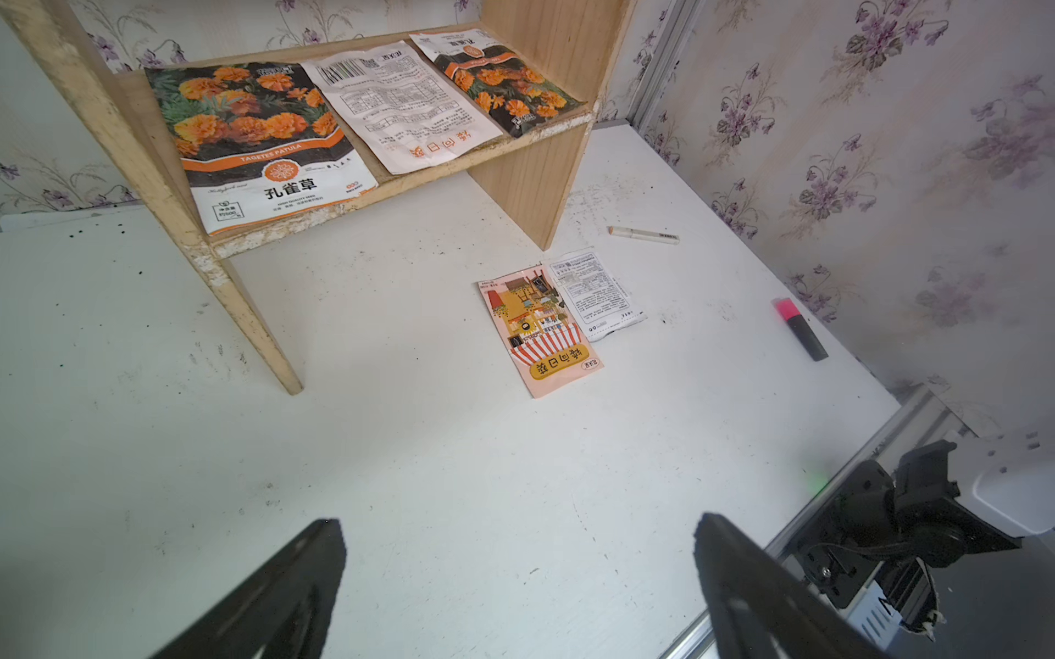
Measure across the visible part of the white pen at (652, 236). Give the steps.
True size ≈ 13.3 cm
Edge pixels: (608, 230), (679, 240)
Apparent size = √((679 − 608)² + (240 − 230)²) = 72 px
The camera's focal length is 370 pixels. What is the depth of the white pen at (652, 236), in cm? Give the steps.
Depth = focal length × true size ÷ apparent size = 370 × 13.3 ÷ 72 = 68.3 cm
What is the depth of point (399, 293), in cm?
49.3
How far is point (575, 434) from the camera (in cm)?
44.6
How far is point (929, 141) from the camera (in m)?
0.53
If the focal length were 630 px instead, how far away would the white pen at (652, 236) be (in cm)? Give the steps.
Depth = focal length × true size ÷ apparent size = 630 × 13.3 ÷ 72 = 116.4 cm
